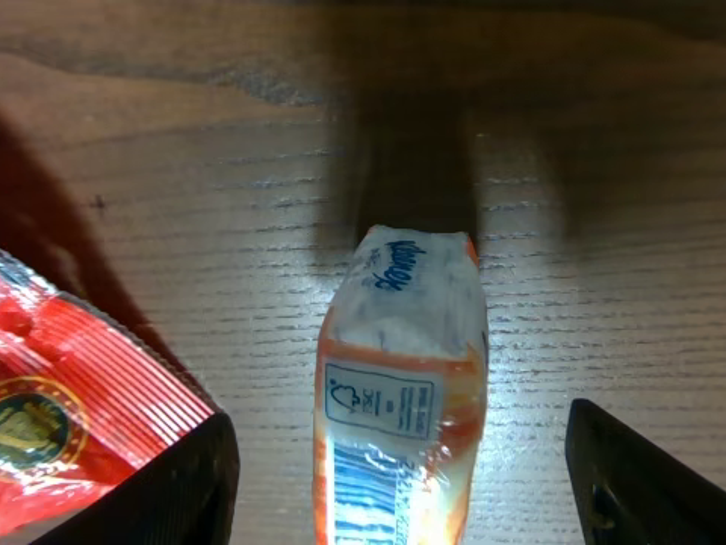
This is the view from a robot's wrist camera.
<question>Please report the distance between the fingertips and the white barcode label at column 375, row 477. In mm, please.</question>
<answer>16</answer>
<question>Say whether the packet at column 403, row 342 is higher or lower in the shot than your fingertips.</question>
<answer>Higher</answer>
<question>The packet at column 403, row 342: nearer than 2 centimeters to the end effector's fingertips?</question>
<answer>No</answer>
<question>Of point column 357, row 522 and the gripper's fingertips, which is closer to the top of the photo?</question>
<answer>The gripper's fingertips</answer>
